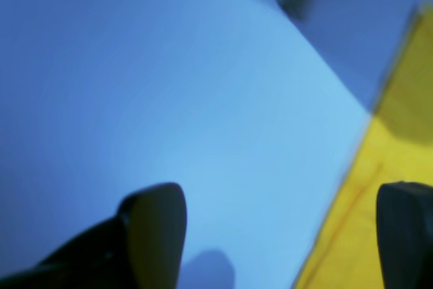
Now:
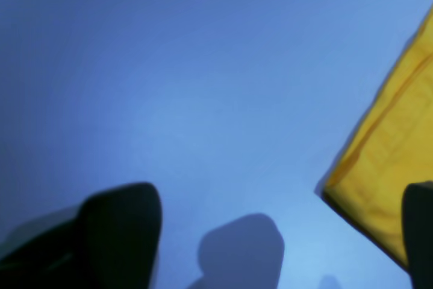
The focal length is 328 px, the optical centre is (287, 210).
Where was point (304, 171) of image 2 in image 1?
out of view
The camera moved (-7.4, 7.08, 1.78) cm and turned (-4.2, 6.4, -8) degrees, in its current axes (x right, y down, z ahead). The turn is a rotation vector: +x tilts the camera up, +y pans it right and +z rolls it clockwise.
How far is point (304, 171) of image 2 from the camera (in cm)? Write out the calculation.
In image 1: out of view, so can't triangulate
Estimated depth ≈ 18.9 cm
